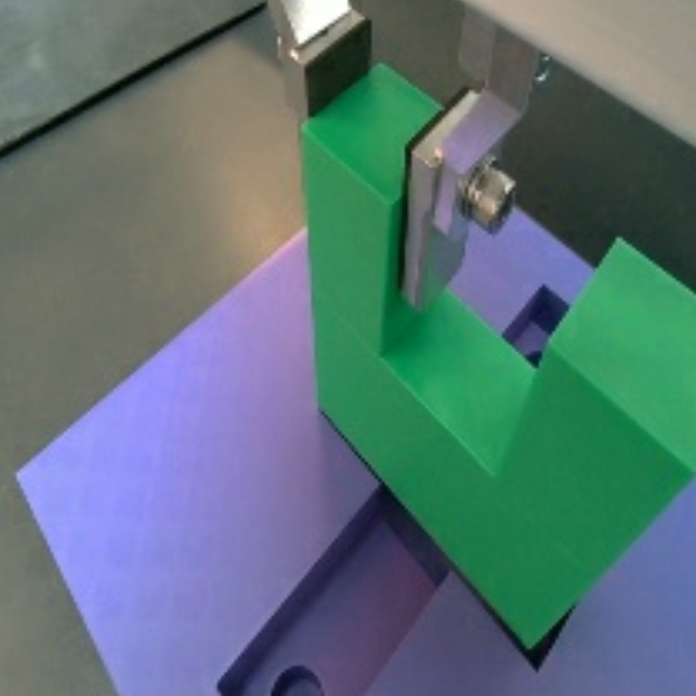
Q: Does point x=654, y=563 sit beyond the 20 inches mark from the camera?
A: no
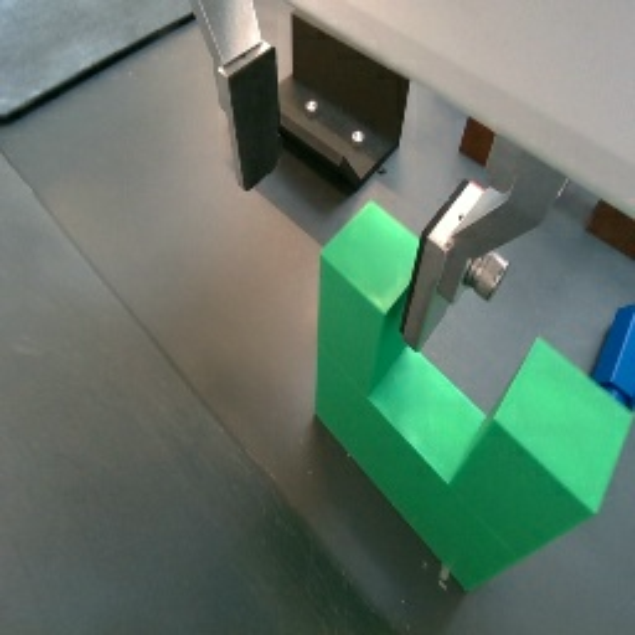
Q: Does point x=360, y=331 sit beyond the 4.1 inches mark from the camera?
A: yes
